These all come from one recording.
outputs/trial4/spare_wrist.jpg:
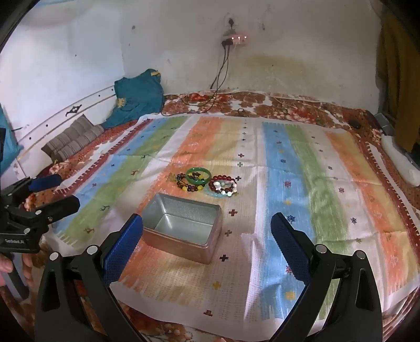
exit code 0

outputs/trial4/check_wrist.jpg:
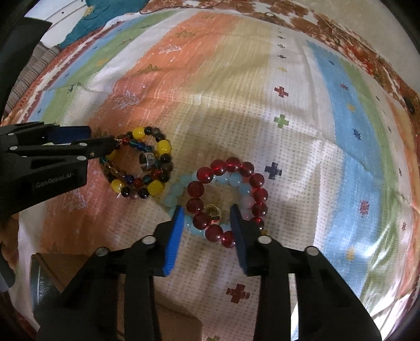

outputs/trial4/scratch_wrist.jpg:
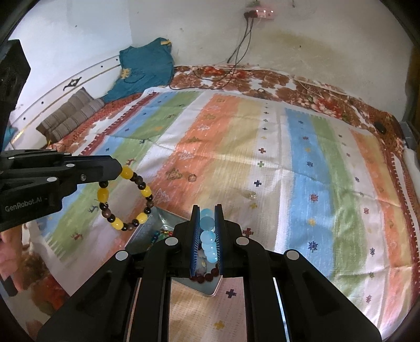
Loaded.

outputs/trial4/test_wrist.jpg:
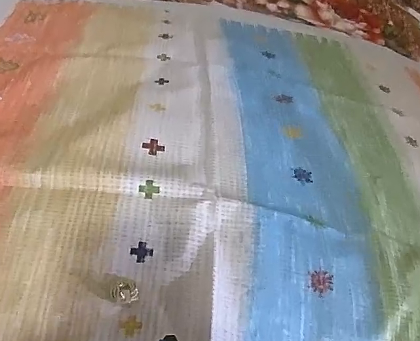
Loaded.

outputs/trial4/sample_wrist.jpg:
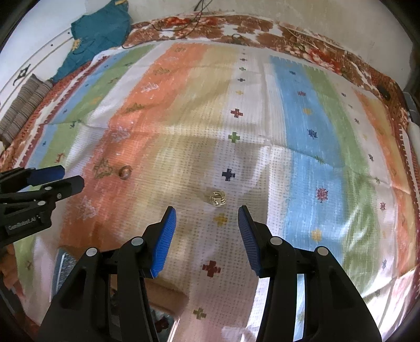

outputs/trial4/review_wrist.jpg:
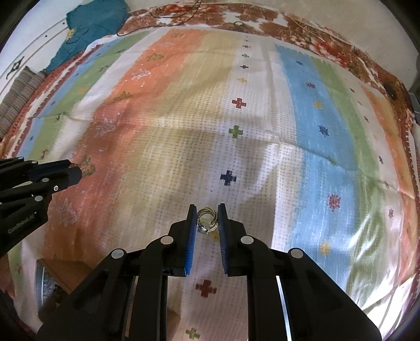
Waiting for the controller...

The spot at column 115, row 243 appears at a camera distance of 13.9 centimeters.
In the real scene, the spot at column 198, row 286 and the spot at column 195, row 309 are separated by 2.7 centimeters, point to point.
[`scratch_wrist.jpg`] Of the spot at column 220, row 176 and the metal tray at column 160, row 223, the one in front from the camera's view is the metal tray at column 160, row 223.
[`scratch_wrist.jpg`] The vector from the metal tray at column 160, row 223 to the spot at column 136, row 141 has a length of 30.0 centimeters.
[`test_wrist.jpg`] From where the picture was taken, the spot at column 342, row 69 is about 57.3 centimeters away.
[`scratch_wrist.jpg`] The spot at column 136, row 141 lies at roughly 45.5 centimeters from the camera.
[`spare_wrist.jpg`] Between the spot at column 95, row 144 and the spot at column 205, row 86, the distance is 82.9 centimeters.
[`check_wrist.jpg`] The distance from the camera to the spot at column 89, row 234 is 12.0 centimeters.
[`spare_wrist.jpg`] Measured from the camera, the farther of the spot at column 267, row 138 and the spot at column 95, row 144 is the spot at column 95, row 144.
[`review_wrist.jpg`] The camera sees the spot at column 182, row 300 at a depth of 11.8 centimeters.
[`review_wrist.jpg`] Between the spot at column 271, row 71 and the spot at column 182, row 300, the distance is 37.6 centimeters.
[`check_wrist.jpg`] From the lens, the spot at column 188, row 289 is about 10.9 centimeters away.
